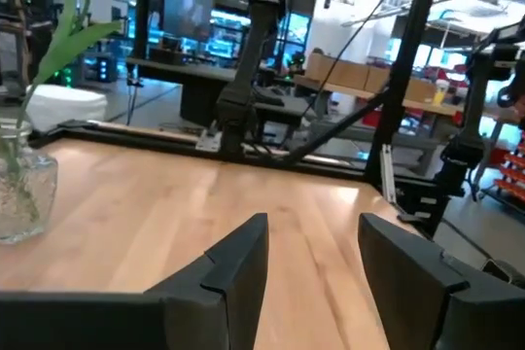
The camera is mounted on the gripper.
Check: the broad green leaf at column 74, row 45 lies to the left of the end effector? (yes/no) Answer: Yes.
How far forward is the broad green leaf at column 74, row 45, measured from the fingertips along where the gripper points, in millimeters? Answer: Around 250 mm forward.
